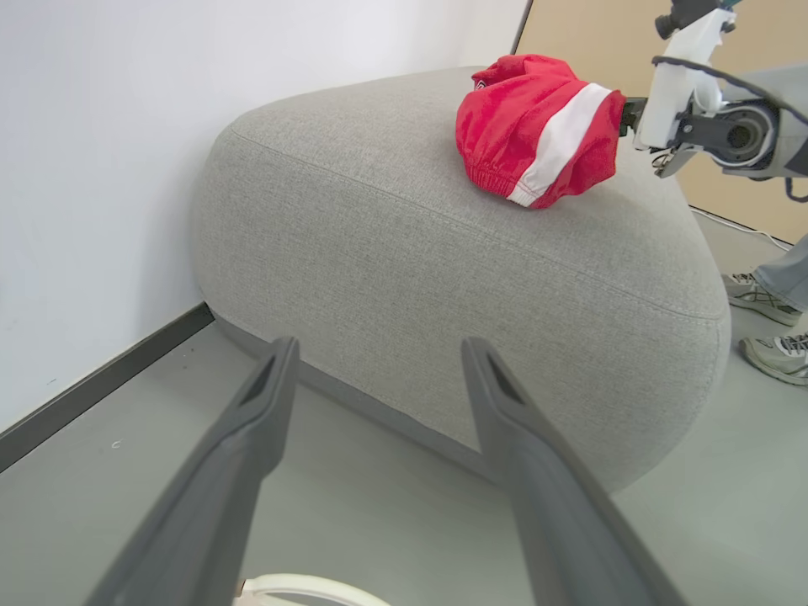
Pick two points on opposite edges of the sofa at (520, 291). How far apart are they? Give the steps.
Actual size ≈ 51.6 cm
Edge pixels: (218, 138), (714, 390)
Apparent size = √((714 - 218)² + (390 - 138)²) = 556 px
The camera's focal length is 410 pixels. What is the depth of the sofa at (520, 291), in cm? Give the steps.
Distance from the camera = focal length × actual size / apparent size = 410 × 51.6 / 556 = 38.1 cm
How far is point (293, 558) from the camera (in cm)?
39.9
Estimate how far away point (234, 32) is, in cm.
43.6
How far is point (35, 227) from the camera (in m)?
0.35
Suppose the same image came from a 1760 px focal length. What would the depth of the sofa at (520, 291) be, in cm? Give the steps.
Distance from the camera = focal length × actual size / apparent size = 1760 × 51.6 / 556 = 163.3 cm
